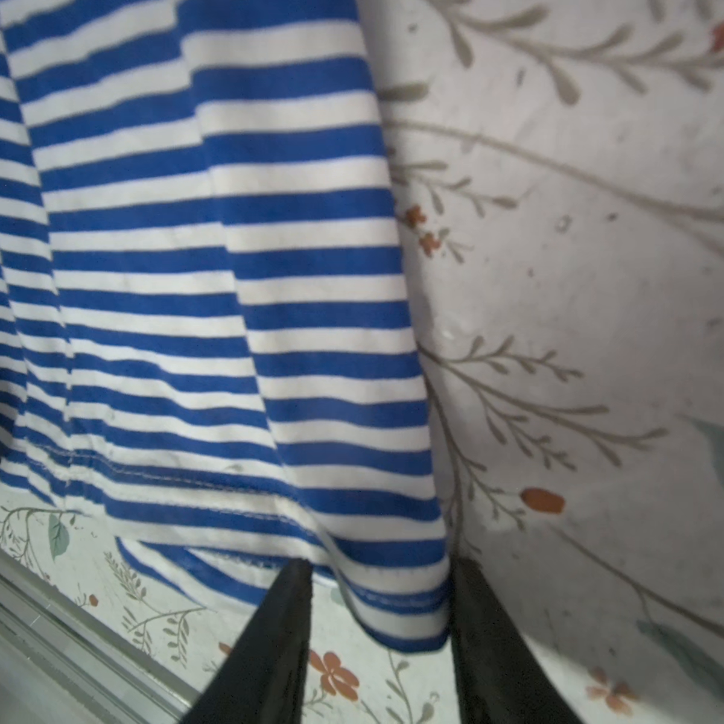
in-hand camera vertical offset from the gripper axis to the striped cloth at column 145, row 152: Up: 0.084 m.
the striped cloth at column 145, row 152 offset from the fingertips along pointing direction: 0.033 m.
the striped cloth at column 145, row 152 sideways distance from gripper: Left: 0.049 m.
